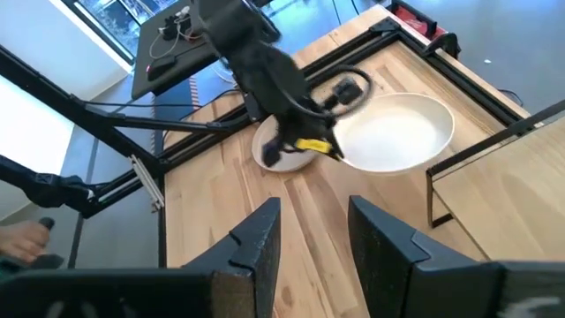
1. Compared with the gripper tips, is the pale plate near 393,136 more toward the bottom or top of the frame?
Top.
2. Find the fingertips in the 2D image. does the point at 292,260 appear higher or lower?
Lower.
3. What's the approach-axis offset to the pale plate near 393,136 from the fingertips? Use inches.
Approx. 15.1in.
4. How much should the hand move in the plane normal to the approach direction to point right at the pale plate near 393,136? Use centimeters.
Right 17.1cm, then down 8.0cm.
